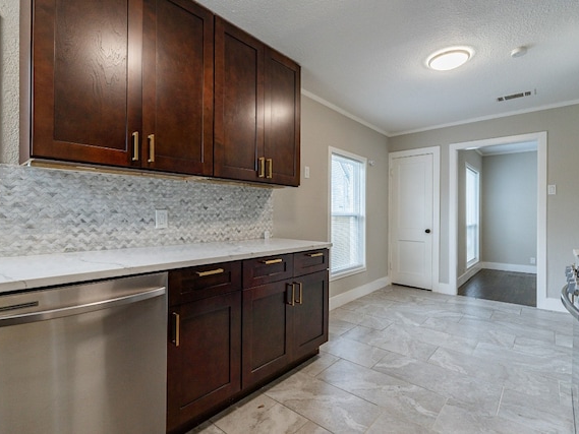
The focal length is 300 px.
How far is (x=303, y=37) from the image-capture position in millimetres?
2316

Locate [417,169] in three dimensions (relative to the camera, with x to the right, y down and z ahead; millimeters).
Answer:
(2039, -763, 4869)

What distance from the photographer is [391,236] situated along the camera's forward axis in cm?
515

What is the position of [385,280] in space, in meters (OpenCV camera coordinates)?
(1.57, 1.04, 5.01)

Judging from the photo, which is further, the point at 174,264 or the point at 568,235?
the point at 568,235

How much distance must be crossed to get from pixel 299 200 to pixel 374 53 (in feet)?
5.04

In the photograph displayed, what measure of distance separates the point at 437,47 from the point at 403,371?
2.58m

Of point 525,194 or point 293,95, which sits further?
point 525,194

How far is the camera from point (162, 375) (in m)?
1.43

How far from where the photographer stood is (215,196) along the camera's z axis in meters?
2.45

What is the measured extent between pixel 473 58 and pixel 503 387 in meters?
2.61

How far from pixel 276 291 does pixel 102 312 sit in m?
1.09

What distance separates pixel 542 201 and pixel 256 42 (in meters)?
3.94

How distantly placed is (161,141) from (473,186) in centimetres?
661

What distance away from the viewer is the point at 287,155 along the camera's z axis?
2.61 meters

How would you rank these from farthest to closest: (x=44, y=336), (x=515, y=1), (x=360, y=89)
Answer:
(x=360, y=89)
(x=515, y=1)
(x=44, y=336)

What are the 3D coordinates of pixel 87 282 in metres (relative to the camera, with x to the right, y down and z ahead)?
(-0.82, 0.26, 1.18)

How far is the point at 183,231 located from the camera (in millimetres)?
2216

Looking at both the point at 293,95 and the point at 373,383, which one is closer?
the point at 373,383

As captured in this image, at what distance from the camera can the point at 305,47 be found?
246 centimetres

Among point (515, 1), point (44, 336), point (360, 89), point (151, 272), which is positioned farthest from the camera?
point (360, 89)

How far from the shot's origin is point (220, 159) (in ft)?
6.69

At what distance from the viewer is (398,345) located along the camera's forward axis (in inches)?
109
